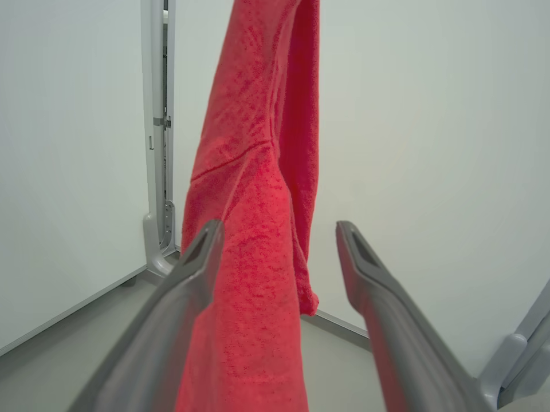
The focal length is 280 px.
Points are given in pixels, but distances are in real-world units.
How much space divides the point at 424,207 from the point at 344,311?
339 millimetres

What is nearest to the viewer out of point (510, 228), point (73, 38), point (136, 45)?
point (73, 38)

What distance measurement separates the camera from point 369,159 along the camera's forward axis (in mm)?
616

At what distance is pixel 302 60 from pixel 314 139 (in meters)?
0.040

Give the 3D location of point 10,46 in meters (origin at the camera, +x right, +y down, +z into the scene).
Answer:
(-0.416, -0.252, 0.415)

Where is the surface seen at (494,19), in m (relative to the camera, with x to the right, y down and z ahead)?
(0.365, -0.311, 0.456)

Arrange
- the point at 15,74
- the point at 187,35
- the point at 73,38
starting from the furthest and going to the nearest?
the point at 187,35 > the point at 73,38 > the point at 15,74

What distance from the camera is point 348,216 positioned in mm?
672

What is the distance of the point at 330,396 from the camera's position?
0.649m

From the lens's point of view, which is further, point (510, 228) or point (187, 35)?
point (187, 35)

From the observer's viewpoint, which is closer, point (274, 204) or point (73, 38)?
point (274, 204)

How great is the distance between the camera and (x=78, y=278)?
65.6 centimetres

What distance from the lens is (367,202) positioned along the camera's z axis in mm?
645

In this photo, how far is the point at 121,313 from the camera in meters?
0.776

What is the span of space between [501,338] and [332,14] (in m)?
0.771

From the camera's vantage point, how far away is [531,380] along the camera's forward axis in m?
0.590

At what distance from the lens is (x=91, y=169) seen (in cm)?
60.5

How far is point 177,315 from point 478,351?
80.3cm

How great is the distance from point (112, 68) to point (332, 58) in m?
0.457

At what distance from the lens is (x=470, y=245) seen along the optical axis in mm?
582

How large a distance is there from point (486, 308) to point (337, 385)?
1.239ft

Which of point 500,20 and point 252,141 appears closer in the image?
point 252,141

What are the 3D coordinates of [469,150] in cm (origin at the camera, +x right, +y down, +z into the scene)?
(36.9, -10.6, 53.3)
